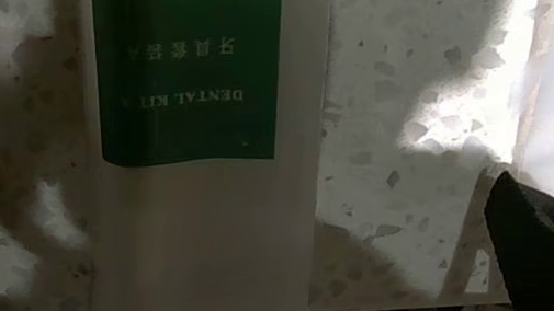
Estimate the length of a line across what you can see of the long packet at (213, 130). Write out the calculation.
Physical size ~ 3.8 cm
Endpoints: (86, 130), (320, 130)
Size in the image = 320 - 86 = 234 px
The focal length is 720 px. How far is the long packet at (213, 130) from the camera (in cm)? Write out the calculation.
Depth = focal length * physical size / size in the image = 720 * 3.8 / 234 = 11.7 cm
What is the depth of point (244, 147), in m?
0.12
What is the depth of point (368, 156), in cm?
12.7
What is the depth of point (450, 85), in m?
0.12
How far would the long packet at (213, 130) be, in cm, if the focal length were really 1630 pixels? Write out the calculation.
Depth = focal length * physical size / size in the image = 1630 * 3.8 / 234 = 26.5 cm
